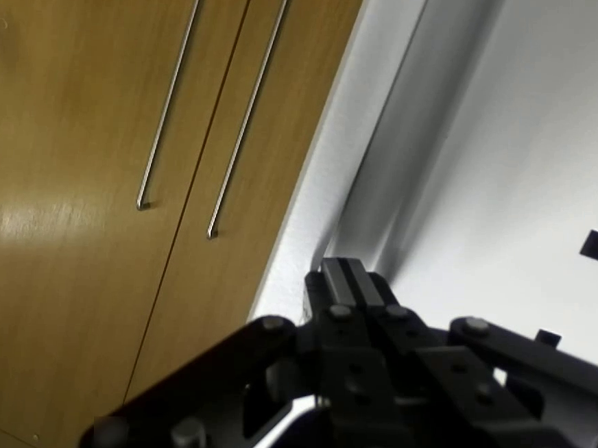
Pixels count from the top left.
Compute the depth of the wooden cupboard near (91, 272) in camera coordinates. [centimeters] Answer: ~128.3 centimeters
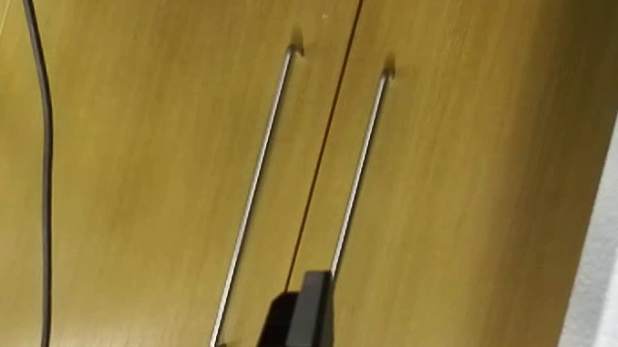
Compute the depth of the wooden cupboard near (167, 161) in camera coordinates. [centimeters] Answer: ~139.6 centimeters
